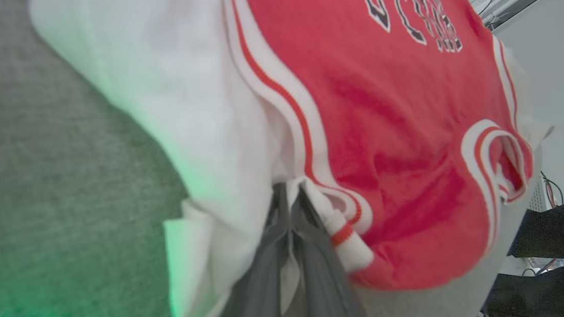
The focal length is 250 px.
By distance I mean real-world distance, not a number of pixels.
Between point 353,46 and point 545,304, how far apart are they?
66.7 cm

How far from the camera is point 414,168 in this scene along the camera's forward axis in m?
0.14

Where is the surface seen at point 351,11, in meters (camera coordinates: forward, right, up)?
(0.140, 0.040, 0.084)

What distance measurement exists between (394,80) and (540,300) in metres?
0.63

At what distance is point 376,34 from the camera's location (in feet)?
0.49

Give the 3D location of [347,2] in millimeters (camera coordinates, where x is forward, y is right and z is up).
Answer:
(139, 37, 89)

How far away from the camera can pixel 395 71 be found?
0.496ft

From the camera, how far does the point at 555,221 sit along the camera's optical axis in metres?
0.72

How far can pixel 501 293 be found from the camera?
0.53 m

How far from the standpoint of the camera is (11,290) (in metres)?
0.05

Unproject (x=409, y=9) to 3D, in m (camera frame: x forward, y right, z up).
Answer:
(0.178, 0.094, 0.111)

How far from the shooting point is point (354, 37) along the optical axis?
137 mm

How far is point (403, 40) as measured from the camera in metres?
0.16

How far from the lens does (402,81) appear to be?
0.504 feet

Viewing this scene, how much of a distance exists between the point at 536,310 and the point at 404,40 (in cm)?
63.6

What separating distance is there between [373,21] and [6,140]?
0.17 m
